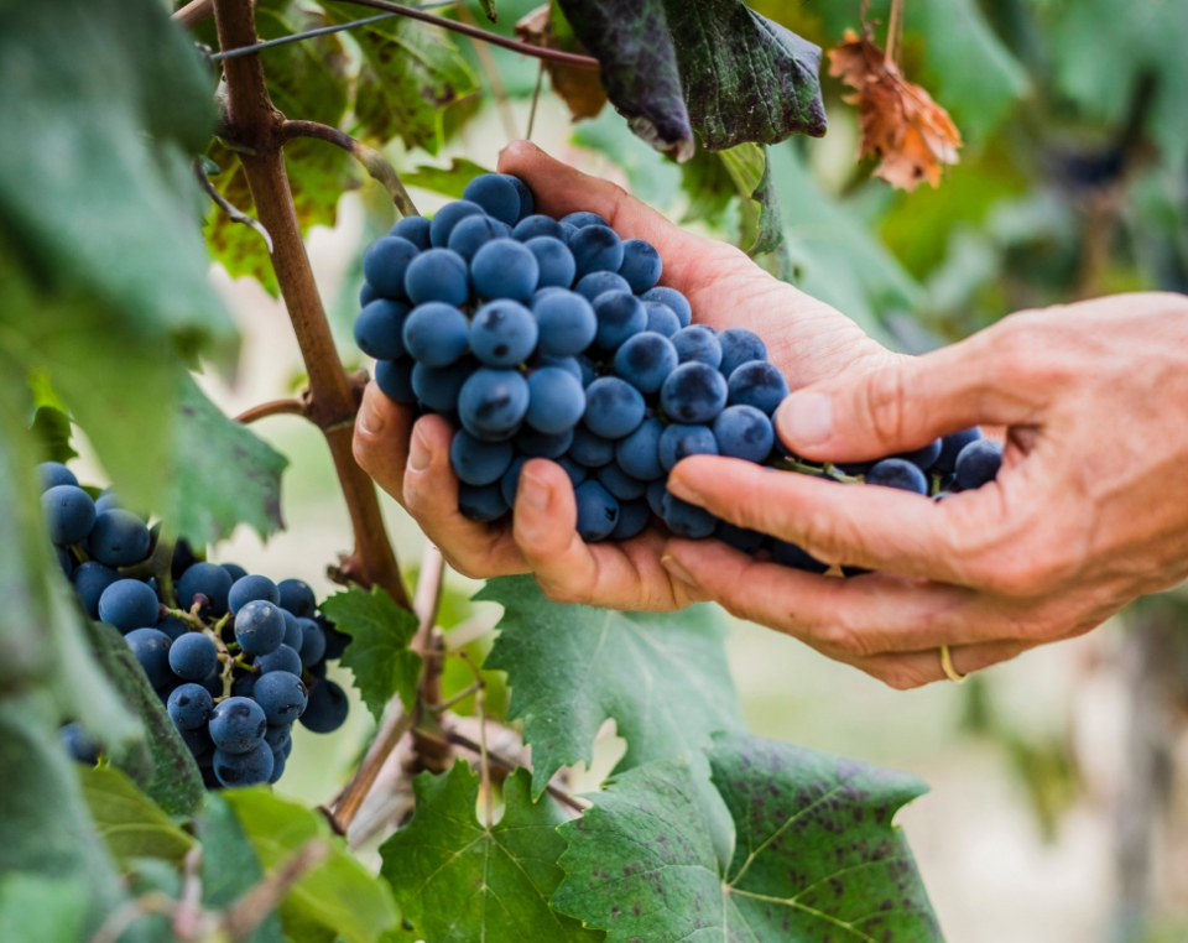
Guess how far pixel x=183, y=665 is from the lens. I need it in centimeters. Approximately 36.7 centimeters.
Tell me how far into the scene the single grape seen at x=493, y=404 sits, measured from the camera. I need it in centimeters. Approximately 32.7 centimeters.
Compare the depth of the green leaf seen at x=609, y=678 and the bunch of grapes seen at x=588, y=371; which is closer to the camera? The bunch of grapes.
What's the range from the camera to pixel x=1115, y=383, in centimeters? Approximately 35.1 centimeters.
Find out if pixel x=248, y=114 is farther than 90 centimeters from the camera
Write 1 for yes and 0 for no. 0
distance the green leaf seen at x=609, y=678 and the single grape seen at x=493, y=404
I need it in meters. Approximately 0.177 meters.
